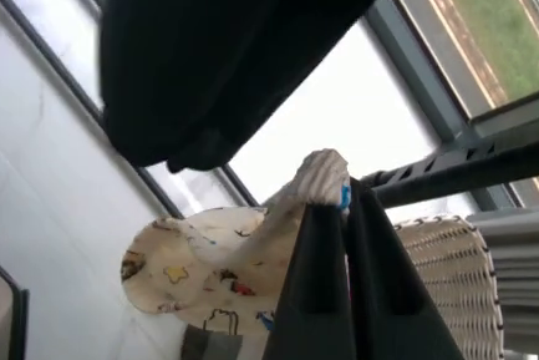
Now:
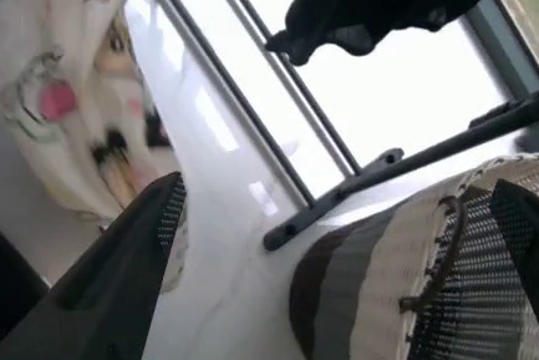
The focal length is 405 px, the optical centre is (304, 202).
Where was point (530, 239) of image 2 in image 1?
on the gripper
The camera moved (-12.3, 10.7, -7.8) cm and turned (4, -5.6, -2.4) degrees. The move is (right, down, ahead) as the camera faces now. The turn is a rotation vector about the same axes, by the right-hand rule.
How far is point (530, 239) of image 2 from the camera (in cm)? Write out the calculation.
Same point in image 1: it moves with the camera, so can't triangulate
Estimated depth ≈ 18.3 cm
